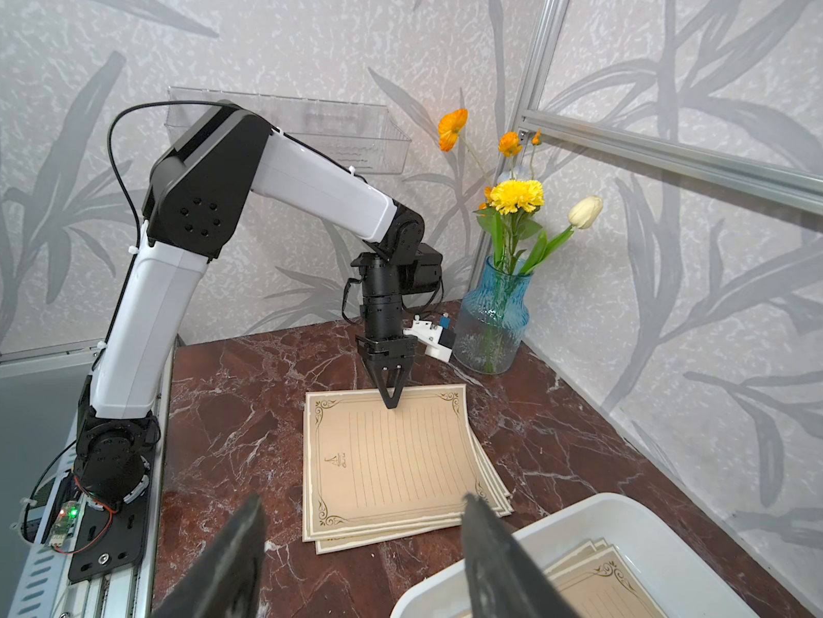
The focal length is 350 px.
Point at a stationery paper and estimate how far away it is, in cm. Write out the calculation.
Pixel: (394, 466)
Edges: (303, 471), (487, 460)
Size in the image = sqrt((487 - 303)**2 + (471 - 460)**2) = 184 px
True size ~ 27.5 cm
Distance from the camera = focal length * true size / size in the image = 350 * 27.5 / 184 = 52.3 cm
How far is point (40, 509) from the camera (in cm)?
43.0
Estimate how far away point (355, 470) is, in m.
0.497
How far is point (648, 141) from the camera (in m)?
0.492
